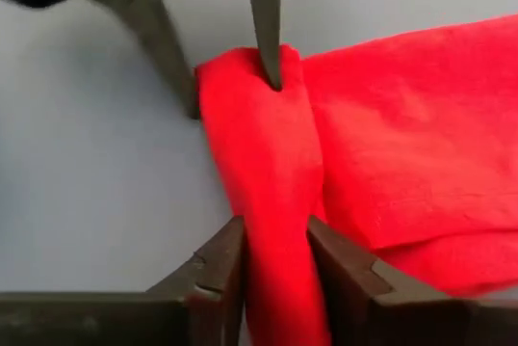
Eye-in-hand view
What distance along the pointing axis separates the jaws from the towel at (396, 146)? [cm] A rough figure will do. 4 cm in the pointing direction.
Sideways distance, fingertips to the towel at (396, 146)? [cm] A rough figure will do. It's 6 cm to the right.
